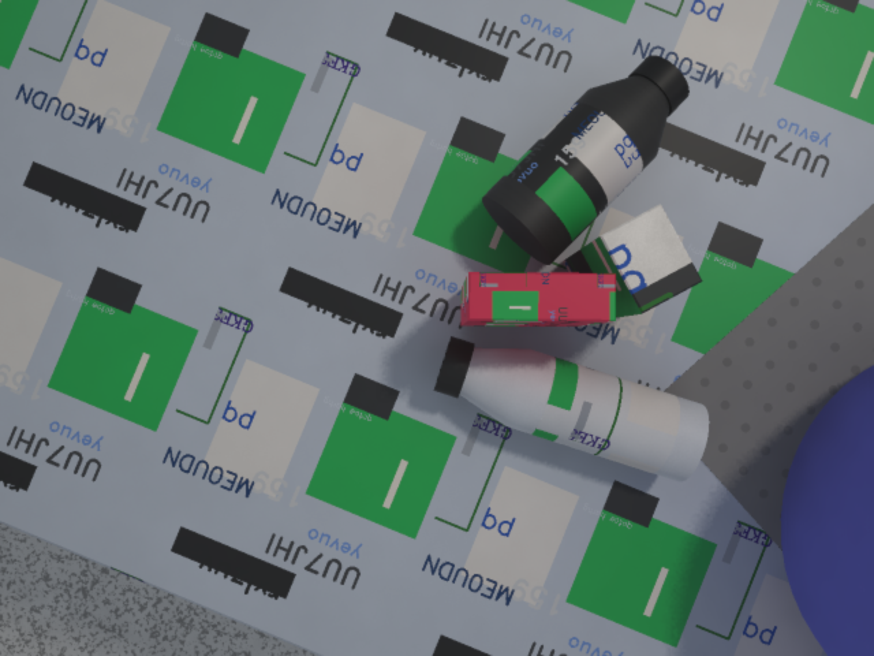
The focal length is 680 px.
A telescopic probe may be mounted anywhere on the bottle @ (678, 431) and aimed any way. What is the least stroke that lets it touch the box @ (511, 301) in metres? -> 0.007 metres
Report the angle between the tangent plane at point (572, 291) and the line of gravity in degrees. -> 90 degrees
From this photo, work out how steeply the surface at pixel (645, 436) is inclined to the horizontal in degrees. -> 9 degrees
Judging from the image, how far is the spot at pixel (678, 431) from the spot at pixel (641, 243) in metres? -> 0.102 metres
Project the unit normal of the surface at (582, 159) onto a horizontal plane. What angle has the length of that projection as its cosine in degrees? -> 88 degrees
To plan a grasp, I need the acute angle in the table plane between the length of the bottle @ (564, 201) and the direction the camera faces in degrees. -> 46 degrees
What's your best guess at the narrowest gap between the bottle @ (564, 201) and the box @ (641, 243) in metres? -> 0.004 metres
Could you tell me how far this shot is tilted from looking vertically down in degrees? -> 1 degree
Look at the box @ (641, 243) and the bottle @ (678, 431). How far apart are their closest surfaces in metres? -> 0.026 metres
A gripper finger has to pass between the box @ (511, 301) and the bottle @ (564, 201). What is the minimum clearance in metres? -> 0.011 metres
